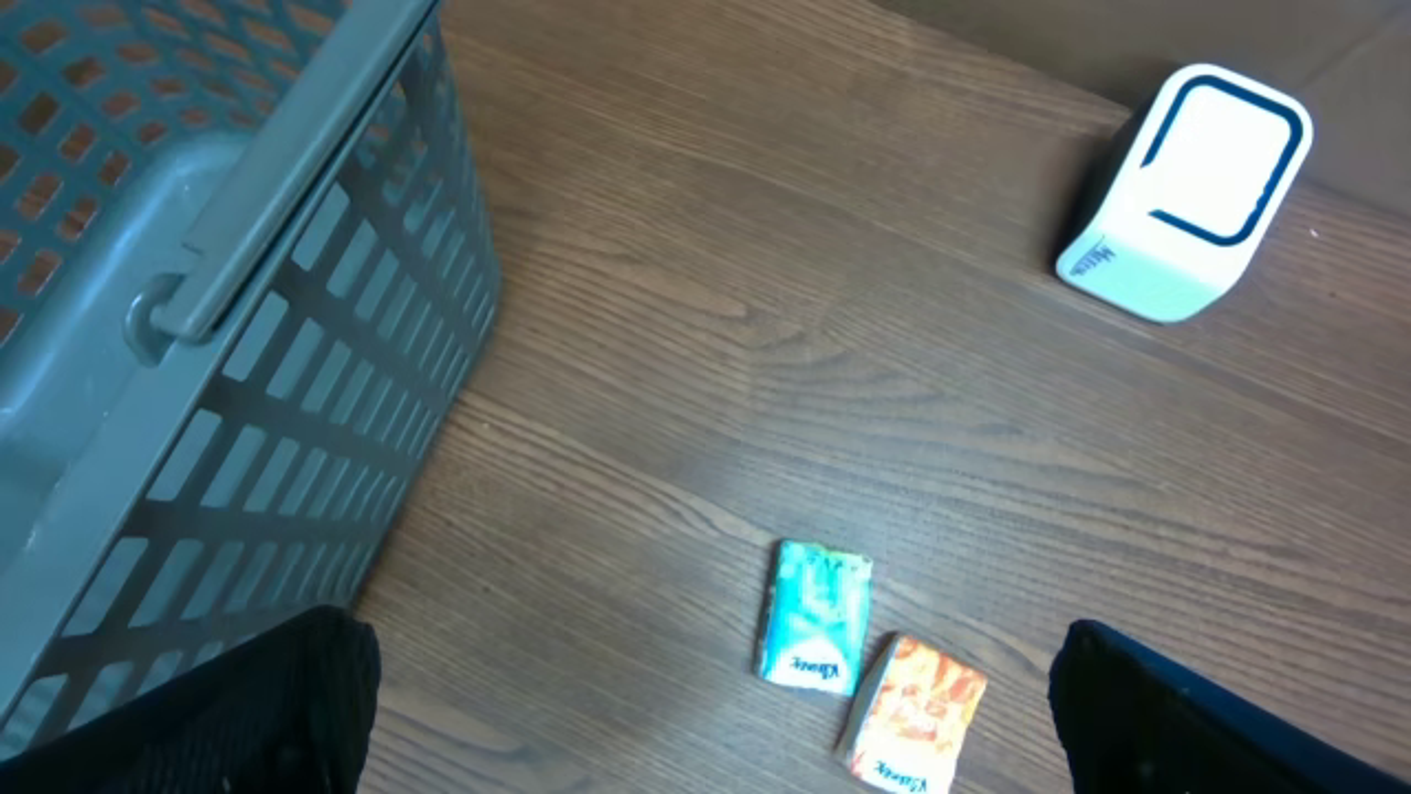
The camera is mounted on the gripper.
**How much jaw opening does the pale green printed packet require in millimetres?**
Approx. 53mm.

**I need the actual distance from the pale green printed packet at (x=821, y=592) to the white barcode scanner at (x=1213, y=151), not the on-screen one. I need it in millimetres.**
Approx. 338mm.

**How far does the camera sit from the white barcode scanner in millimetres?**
Approx. 408mm.

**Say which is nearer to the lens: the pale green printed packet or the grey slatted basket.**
The grey slatted basket.

